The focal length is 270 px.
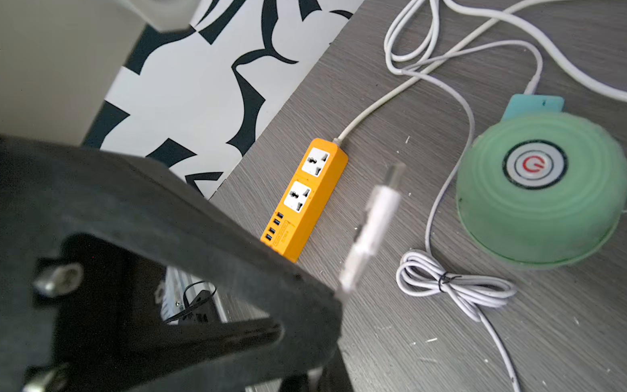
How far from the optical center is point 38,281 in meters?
0.055

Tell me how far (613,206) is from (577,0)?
0.266 metres

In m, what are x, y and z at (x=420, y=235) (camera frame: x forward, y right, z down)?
(0.282, 0.114, 0.039)

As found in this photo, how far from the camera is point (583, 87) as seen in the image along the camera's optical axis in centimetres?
24.4

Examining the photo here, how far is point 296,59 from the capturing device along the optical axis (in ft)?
1.713

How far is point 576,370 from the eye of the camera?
189 millimetres

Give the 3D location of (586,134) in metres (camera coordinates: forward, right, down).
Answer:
(0.144, 0.150, -0.032)

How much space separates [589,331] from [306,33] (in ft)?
1.750

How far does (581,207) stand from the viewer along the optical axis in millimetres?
134

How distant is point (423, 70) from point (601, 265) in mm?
259

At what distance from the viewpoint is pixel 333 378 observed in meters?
0.072

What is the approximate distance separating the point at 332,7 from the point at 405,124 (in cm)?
30.5

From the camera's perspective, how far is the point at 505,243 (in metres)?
0.156

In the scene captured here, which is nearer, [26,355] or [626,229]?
[26,355]

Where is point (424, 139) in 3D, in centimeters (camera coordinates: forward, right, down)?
(31.5, 13.2, -6.2)

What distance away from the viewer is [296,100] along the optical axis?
0.473 metres

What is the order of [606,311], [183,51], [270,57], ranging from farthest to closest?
[270,57] > [183,51] > [606,311]

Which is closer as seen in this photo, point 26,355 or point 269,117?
point 26,355

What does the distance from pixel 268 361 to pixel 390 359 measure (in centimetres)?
23.4

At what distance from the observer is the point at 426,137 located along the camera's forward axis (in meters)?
0.314

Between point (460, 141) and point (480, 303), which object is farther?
point (460, 141)

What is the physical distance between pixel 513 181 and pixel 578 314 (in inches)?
5.21

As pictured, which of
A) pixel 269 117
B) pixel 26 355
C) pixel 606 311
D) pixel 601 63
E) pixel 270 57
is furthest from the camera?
pixel 269 117
